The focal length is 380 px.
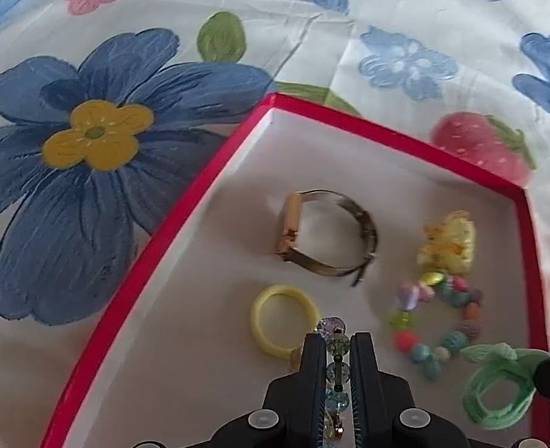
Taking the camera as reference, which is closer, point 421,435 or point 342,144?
point 421,435

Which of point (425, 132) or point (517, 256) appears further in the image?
point (425, 132)

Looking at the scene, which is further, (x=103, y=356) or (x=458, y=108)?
(x=458, y=108)

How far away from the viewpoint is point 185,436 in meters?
0.146

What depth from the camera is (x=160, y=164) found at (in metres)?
0.237

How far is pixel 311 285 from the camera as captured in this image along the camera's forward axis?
20.3 cm

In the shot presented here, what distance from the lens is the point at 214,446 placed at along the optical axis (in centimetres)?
7.0

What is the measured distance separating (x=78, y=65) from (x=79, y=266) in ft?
0.677

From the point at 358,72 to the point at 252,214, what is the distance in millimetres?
219

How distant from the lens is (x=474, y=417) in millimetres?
123

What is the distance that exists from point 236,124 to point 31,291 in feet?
0.580

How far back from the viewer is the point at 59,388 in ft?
0.478

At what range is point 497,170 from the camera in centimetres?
30.1

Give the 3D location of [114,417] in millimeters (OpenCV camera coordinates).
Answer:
(-77, 84, 146)

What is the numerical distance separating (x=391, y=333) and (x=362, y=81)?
0.261m

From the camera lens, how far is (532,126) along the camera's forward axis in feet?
1.144

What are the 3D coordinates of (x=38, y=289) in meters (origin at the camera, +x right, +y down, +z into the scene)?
(-0.130, 0.032, 0.176)

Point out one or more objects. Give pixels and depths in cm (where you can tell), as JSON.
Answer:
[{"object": "red-rimmed box", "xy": [183, 221], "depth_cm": 20.3}, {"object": "colourful bead bracelet", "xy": [433, 320]}, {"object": "glass bead bracelet", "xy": [336, 370]}, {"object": "yellow hair ring", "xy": [283, 320]}, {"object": "green hair tie", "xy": [495, 385]}, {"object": "watch", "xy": [325, 227], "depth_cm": 23.0}]
